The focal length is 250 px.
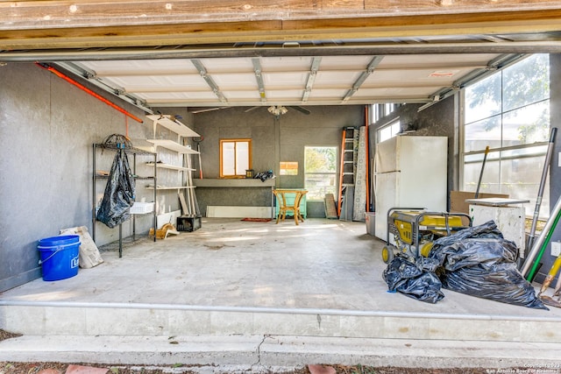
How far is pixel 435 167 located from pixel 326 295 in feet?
9.73

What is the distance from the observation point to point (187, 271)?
2.80 metres

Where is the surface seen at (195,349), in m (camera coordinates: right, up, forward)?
(-0.60, -1.15, 1.80)

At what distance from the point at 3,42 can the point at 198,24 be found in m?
1.34

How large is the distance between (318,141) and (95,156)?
5627 mm

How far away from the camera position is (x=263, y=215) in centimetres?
752

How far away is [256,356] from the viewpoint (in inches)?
68.8

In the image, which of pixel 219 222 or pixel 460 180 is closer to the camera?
pixel 460 180

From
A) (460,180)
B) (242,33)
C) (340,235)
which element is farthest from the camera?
(340,235)

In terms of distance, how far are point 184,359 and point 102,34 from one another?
2224 mm

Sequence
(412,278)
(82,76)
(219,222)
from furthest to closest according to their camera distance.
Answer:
1. (219,222)
2. (82,76)
3. (412,278)

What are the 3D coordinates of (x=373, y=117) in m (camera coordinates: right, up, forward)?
(2.59, 1.92, 7.04)

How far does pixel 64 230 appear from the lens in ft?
9.61

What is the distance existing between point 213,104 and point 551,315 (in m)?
4.50

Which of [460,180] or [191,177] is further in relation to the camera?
[191,177]

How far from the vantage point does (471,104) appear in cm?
354

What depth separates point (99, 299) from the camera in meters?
2.09

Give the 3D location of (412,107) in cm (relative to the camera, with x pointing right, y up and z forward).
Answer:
(260, 157, 500)

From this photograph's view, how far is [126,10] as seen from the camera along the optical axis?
1424mm

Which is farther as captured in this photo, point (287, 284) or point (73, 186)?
point (73, 186)

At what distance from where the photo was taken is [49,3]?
57.9 inches

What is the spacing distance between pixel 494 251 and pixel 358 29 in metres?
2.05

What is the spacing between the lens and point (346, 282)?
250 centimetres
